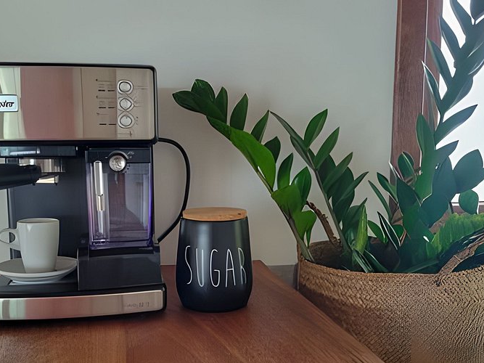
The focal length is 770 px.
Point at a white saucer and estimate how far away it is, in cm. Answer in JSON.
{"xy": [35, 278], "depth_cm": 96.1}
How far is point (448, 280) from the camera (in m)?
0.994
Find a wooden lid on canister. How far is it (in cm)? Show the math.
Pixel: (214, 213)
Opposite edges: (183, 214), (246, 213)
Size in pixels = √((246 − 183)² + (214 − 213)²) = 63 px
Physical size ≈ 8.1 cm
Depth = focal length × physical size / size in pixels = 770 × 8.1 / 63 = 99.0 cm
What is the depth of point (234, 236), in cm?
97.5
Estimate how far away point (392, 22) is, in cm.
128.3
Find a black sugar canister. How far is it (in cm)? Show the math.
Pixel: (214, 259)
Opposite edges: (214, 207), (214, 311)
Size in pixels = 311 − 207 = 104 px
Physical size ≈ 13.1 cm
Depth = focal length × physical size / size in pixels = 770 × 13.1 / 104 = 97.0 cm
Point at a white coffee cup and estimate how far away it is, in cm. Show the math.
Pixel: (35, 243)
Opposite edges: (17, 221), (54, 268)
Size in pixels = √((54 − 17)² + (268 − 221)²) = 60 px
Physical size ≈ 7.5 cm
Depth = focal length × physical size / size in pixels = 770 × 7.5 / 60 = 96.2 cm
